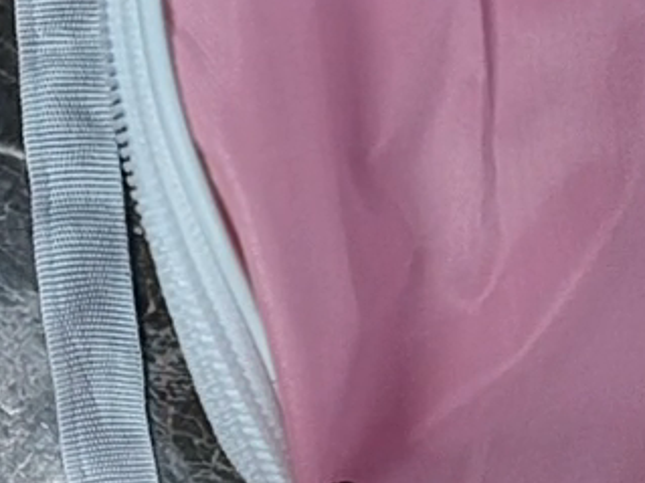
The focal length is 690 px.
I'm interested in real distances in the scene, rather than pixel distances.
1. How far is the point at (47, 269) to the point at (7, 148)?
Around 0.026 metres.
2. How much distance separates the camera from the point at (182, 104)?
Around 0.120 metres.
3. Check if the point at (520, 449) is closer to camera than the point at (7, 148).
No.
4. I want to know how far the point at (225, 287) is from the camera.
Around 0.114 metres.
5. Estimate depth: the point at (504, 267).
Around 0.146 metres.
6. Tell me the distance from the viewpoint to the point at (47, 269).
Around 0.131 metres.
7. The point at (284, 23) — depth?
Around 0.129 metres.
